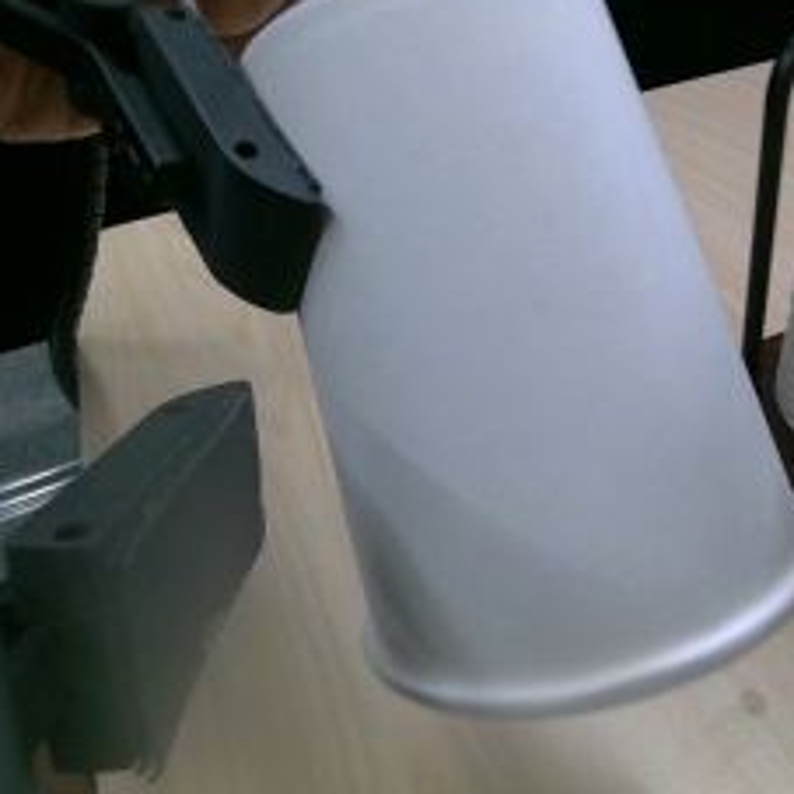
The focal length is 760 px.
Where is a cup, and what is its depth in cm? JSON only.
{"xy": [536, 358], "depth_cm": 9.5}
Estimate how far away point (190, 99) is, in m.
0.097
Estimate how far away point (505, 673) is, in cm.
10.0
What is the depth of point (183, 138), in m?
0.102
